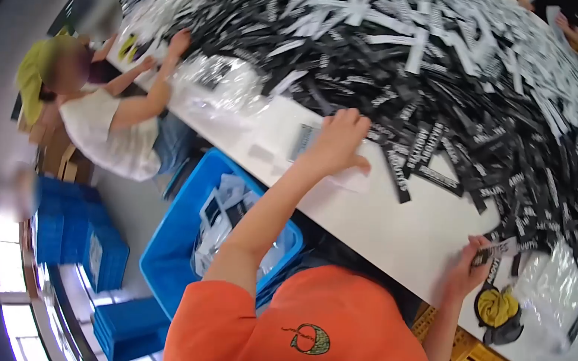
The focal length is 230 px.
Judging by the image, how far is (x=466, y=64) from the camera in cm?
31.2

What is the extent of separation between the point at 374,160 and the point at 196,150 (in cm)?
78.6

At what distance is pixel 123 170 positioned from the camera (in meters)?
0.745

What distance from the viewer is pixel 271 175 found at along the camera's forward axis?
1.706 ft

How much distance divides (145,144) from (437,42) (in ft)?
3.148

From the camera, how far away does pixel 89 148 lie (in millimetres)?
569

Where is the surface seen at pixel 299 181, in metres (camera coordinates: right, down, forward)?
(0.016, 0.001, 0.357)

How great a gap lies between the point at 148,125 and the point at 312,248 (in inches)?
30.60

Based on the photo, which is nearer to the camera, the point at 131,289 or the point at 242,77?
the point at 242,77

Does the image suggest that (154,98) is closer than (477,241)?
No

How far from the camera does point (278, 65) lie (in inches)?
18.90

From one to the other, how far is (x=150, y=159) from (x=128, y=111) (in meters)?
0.220

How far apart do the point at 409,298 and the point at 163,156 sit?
966 mm

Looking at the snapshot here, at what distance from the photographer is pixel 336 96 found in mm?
472

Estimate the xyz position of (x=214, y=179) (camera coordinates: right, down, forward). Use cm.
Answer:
(-27.3, -0.4, 80.6)

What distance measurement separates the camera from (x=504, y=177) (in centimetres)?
30.5

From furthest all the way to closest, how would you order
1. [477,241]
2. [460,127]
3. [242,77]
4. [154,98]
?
[154,98] → [242,77] → [460,127] → [477,241]

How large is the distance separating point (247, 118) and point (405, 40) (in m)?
0.393

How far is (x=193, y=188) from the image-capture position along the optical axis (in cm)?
73.7

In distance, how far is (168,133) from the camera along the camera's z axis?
2.665 feet

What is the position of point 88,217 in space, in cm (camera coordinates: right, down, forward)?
(-209.5, 34.9, 167.2)

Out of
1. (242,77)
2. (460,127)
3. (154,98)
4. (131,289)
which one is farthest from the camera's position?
(131,289)

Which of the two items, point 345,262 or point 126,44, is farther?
point 126,44
